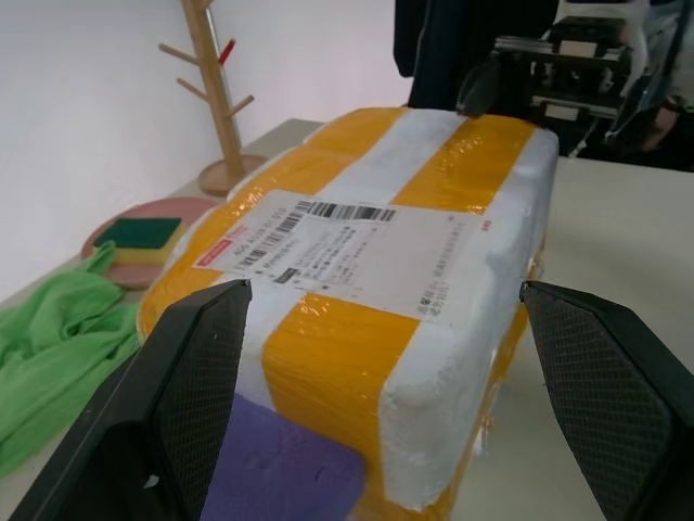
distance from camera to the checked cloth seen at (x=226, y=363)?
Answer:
No checked cloth in view, so I can't say.
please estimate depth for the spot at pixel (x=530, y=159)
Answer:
The spot at pixel (x=530, y=159) sits about 9.5 inches away.
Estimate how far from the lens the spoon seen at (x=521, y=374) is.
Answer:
I can't answer that: there isn't a spoon in the photo.
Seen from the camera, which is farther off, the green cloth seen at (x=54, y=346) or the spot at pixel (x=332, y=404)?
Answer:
Farther: the green cloth seen at (x=54, y=346)
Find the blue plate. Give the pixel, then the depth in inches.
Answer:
I don't see a blue plate.
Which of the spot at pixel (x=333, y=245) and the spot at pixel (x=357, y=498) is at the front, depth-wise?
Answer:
Should be the spot at pixel (x=357, y=498).
